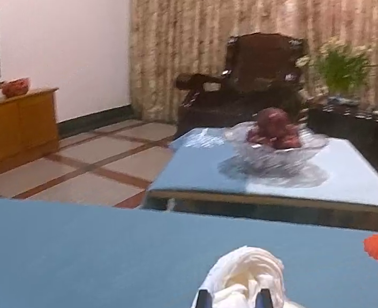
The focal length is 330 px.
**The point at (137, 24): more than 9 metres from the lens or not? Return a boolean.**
false

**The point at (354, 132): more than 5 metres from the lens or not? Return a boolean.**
false

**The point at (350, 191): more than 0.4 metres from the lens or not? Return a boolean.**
true

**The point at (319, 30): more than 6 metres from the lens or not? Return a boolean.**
false

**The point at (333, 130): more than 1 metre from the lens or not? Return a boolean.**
true

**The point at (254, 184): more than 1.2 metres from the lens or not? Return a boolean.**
false

